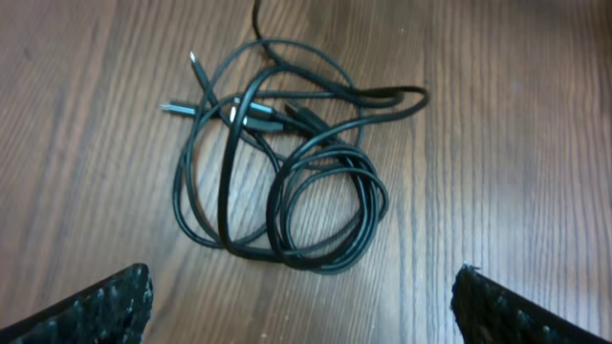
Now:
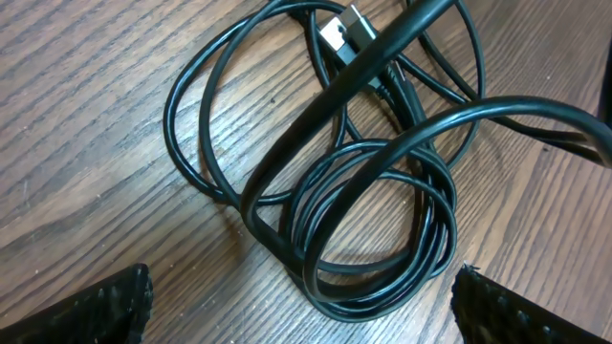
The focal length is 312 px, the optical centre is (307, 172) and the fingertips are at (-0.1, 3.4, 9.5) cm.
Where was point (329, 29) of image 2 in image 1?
[233, 113]
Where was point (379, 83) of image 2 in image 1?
[281, 124]
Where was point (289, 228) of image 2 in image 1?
[275, 241]
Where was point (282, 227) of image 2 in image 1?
[272, 244]
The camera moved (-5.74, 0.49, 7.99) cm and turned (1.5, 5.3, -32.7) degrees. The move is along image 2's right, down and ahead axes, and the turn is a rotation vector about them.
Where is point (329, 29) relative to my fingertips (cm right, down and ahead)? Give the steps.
In image 1: (233, 113)
Lens distortion: small
Without the rotation = (233, 113) rotated by (-1.5, -5.3, 32.7) degrees = (246, 81)
Shift in x = 246 - 329 = -83 px
Pixels from centre = 246 - 307 = -61 px
Depth = (focal length * move right - pixels from centre * move ahead) / shift = (312 * (-5.74) - (-61) * 7.99) / (-83) = (-1790.88 - (-487.39)) / (-83) = -1303.49 / (-83) = 15.7 cm
Right of the camera = (x - centre x) * depth / focal length = (329 - 307) * 15.7 / 312 = 1.1 cm
Down from the camera = (y - centre y) * depth / focal length = (29 - 172) * 15.7 / 312 = -7.2 cm
Offset = (right, down, depth) - fingertips = (1.1, -7.2, 15.7) - (-0.1, 3.4, 9.5) = (1.2, -10.6, 6.2) cm
Would closing now pinch that exact spot? no
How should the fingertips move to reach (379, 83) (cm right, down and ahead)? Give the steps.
In image 1: (281, 124)
Lens distortion: small
Without the rotation = (281, 124) rotated by (-1.5, -5.3, 32.7) degrees = (281, 117)
Shift in x = 281 - 379 = -98 px
Pixels from centre = 281 - 307 = -26 px
Depth = (focal length * move right - pixels from centre * move ahead) / shift = (312 * (-5.74) - (-26) * 7.99) / (-98) = (-1790.88 - (-207.74)) / (-98) = -1583.14 / (-98) = 16.2 cm
Right of the camera = (x - centre x) * depth / focal length = (379 - 307) * 16.2 / 312 = 3.7 cm
Down from the camera = (y - centre y) * depth / focal length = (83 - 172) * 16.2 / 312 = -4.6 cm
Offset = (right, down, depth) - fingertips = (3.7, -4.6, 16.2) - (-0.1, 3.4, 9.5) = (3.8, -8.0, 6.7) cm
Would closing now pinch that exact spot? no
